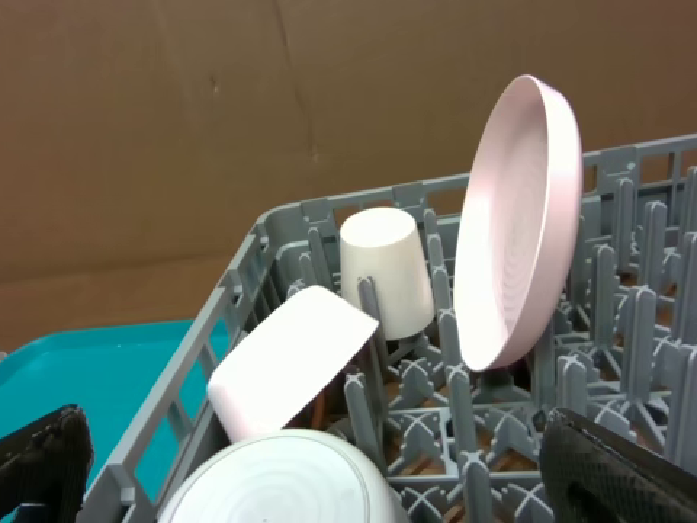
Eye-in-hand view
Please compute the straight-line distance between the point at (89, 461) and the greenish-white bowl located at (282, 487). Reply in plain English.
It comes to 11.5 cm.

Pick the nearer of the point at (87, 268) and the point at (86, 363). Reply in plain English.
The closer one is the point at (86, 363).

Quick one: depth of the greenish-white bowl located at (282, 487)? Reply in plain English.
It's about 19.2 cm away.

How far is the point at (273, 365) from where the picture was taken? Reply in plain English.
The camera is 25.5 cm from the point at (273, 365).

